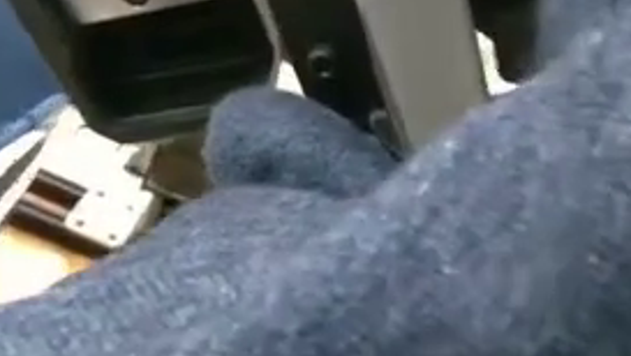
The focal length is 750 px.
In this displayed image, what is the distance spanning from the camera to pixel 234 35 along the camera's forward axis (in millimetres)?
150

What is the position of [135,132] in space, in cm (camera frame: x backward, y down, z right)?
(-15.3, -0.9, -3.6)

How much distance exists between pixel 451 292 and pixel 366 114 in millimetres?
66

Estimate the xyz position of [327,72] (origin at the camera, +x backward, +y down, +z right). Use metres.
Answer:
(-0.119, -0.017, 0.002)

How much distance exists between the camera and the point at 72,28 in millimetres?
143

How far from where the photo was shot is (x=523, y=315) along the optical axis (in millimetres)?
55

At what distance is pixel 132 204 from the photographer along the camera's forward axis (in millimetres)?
756

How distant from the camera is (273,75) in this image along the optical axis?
0.151 m

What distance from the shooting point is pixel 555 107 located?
0.062m

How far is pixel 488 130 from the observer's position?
63 millimetres

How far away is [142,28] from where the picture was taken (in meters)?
0.151

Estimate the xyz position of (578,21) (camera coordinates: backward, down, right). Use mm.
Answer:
(-72, -15, 26)

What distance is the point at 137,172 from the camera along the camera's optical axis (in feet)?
2.627

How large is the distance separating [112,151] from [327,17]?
74.0 cm

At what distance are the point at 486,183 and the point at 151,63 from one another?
108mm

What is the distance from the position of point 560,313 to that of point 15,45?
56.5cm
